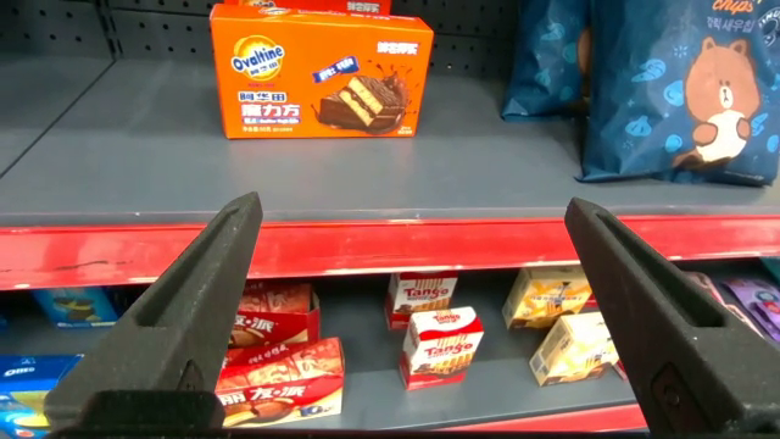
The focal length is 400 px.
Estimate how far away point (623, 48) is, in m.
0.340
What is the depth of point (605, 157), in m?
0.344
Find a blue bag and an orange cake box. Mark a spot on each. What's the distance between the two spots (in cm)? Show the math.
Blue bag: at (686, 60), depth: about 32.3 cm
Orange cake box: at (323, 71), depth: about 32.2 cm
Gap in the image plane: about 30.0 cm
Depth gap = 32.3 - 32.2 = 0.1 cm
Distance = sqrt(gap in the image plane^2 + depth gap^2) = sqrt(30.0^2 + 0.1^2) = 30.0 cm
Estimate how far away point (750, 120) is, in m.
0.332
